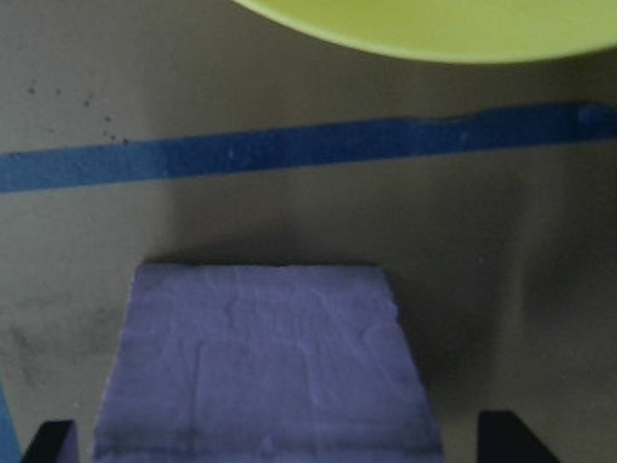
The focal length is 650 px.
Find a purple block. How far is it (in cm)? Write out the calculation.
Position in the image: (266, 405)
Opposite edges: (106, 395), (425, 395)
Span in pixels = 425 - 106 = 319 px
Real span ~ 6.2 cm
Distance = focal length * real span / span in pixels = 650 * 6.2 / 319 = 12.6 cm
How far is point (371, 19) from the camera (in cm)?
12.9
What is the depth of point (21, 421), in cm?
19.3
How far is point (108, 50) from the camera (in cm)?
14.7
